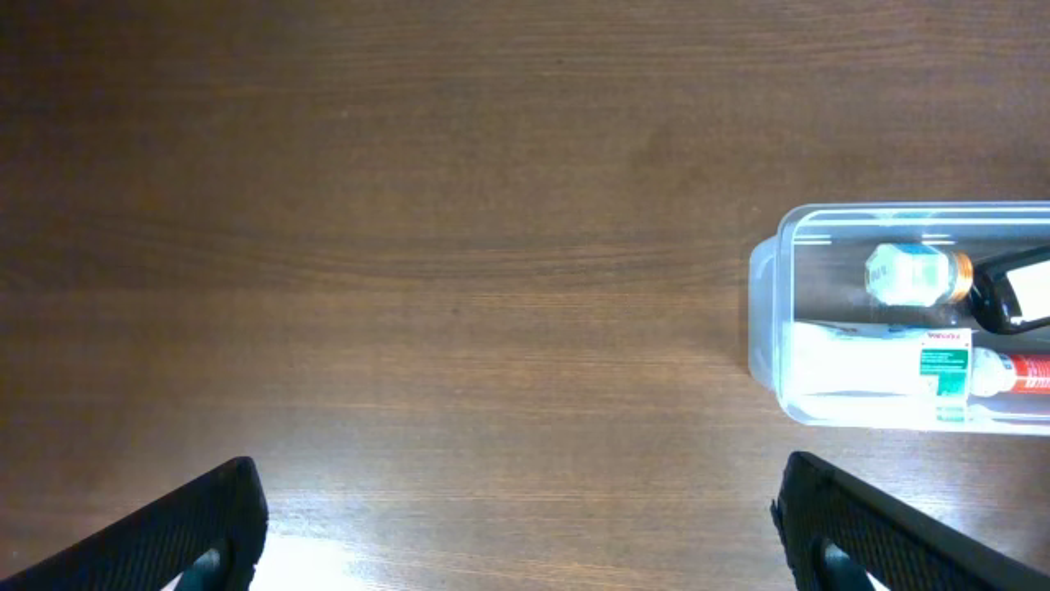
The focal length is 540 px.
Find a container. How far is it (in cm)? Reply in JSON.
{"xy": [808, 288], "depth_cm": 41.2}
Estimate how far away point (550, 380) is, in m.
0.43
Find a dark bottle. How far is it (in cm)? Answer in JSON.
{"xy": [1011, 276], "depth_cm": 36.3}
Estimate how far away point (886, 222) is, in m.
0.32
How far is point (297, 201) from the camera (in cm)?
45.9
